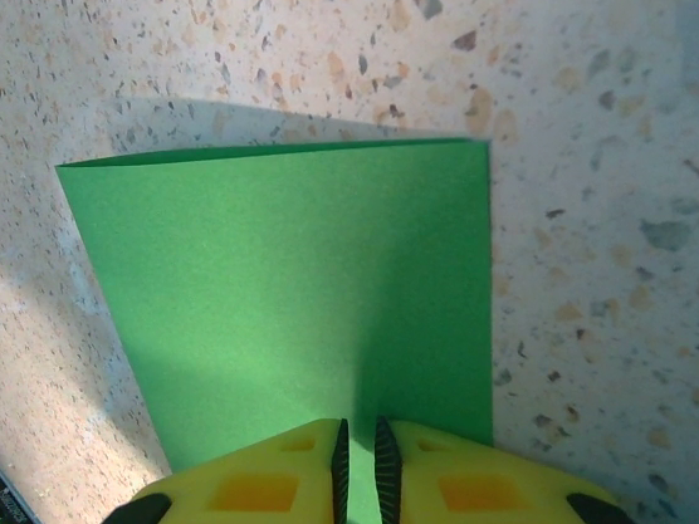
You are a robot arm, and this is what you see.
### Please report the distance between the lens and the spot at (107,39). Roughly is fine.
About 11 centimeters.

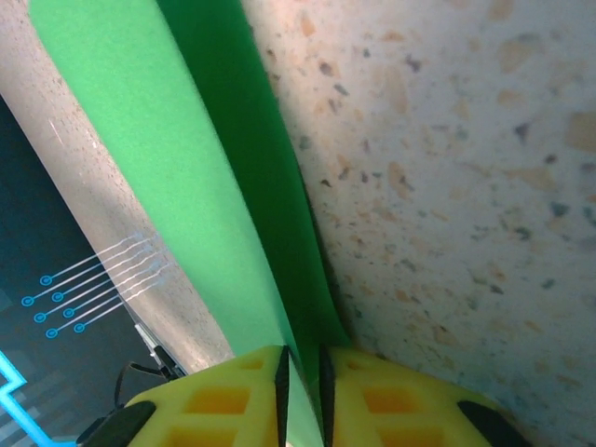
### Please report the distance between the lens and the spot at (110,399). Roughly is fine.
About 73 centimeters.

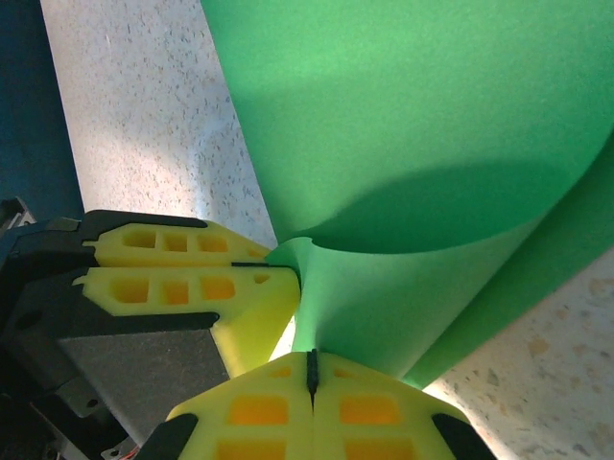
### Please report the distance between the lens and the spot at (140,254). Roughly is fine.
About 11 centimeters.

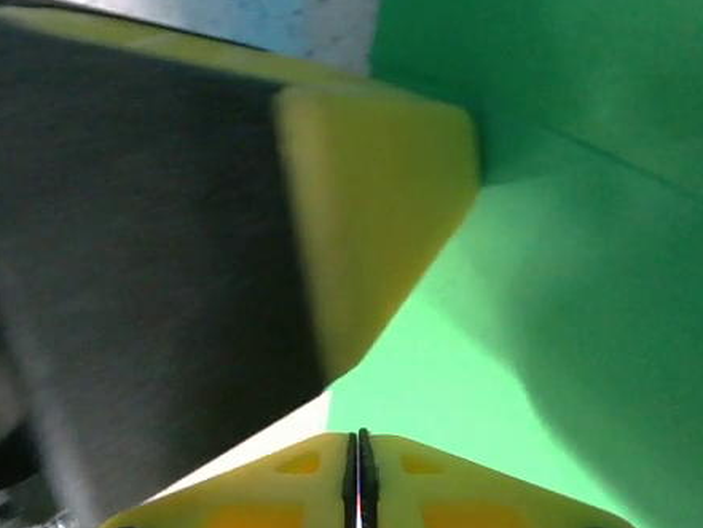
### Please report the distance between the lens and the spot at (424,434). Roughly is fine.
About 13 centimeters.

